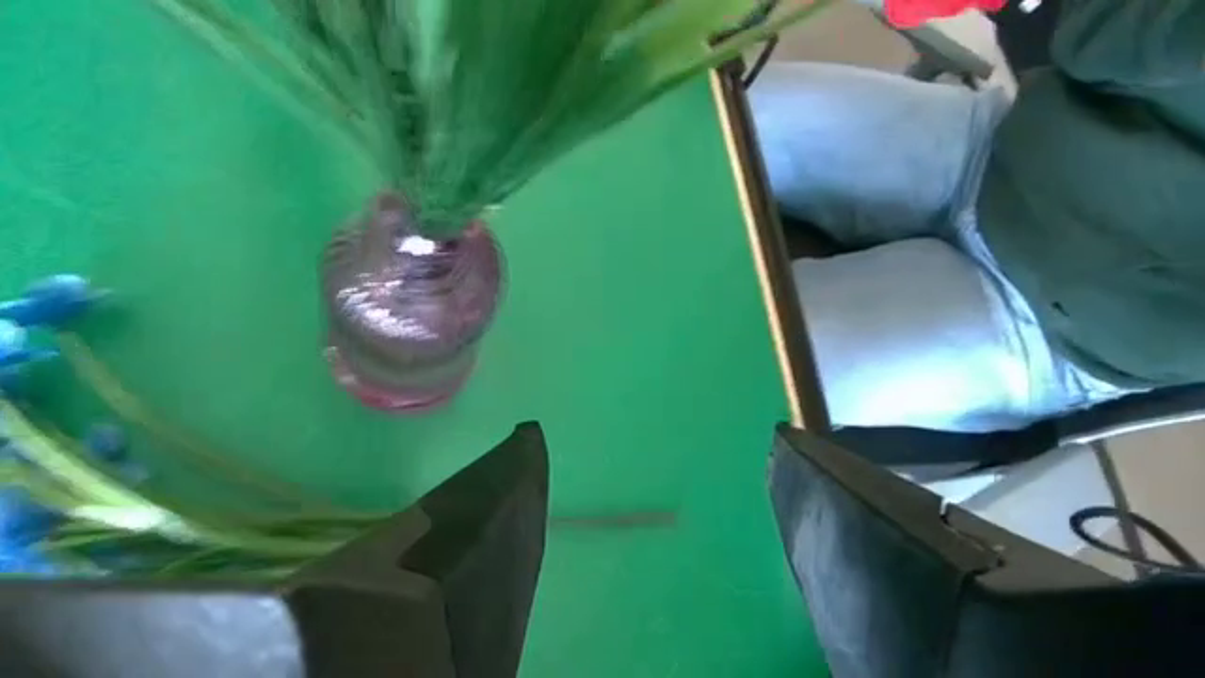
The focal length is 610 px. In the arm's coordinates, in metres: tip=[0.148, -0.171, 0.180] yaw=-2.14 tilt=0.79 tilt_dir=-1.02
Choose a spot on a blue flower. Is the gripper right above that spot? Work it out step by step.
Blue flower: pixel (12, 343)
Spot straight below the gripper: (467, 517)
Error right in the image ~ -0.152 m
Error up in the image ~ 0.044 m
Image right, in the arm's axes = (cos(yaw), sin(yaw)) = (cos(-2.14), sin(-2.14)) = (-0.539, -0.842)
Image up, in the arm's axes = (-sin(yaw), cos(yaw)) = (0.842, -0.539)
Move = error right * image right + error up * image up = -0.152 * (-0.539, -0.842) + 0.044 * (0.842, -0.539) = (0.119, 0.104) m
Target = tip + move = (0.148, -0.171) + (0.119, 0.104) = (0.267, -0.067) m
Length of the move = sqrt(0.119**2 + 0.104**2) = 0.158 m
Lined up (within 0.02 m)? 0.158 >= 0.02, so no
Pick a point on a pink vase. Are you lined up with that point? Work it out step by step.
Pink vase: pixel (407, 309)
Spot straight below the gripper: (467, 517)
Error right in the image ~ -0.041 m
Error up in the image ~ 0.056 m
Image right, in the arm's axes = (cos(yaw), sin(yaw)) = (cos(-2.14), sin(-2.14)) = (-0.539, -0.842)
Image up, in the arm's axes = (-sin(yaw), cos(yaw)) = (0.842, -0.539)
Move = error right * image right + error up * image up = -0.041 * (-0.539, -0.842) + 0.056 * (0.842, -0.539) = (0.069, 0.004) m
Target = tip + move = (0.148, -0.171) + (0.069, 0.004) = (0.217, -0.167) m
Length of the move = sqrt(0.069**2 + 0.004**2) = 0.069 m
Lined up (within 0.02 m)? 0.069 >= 0.02, so no
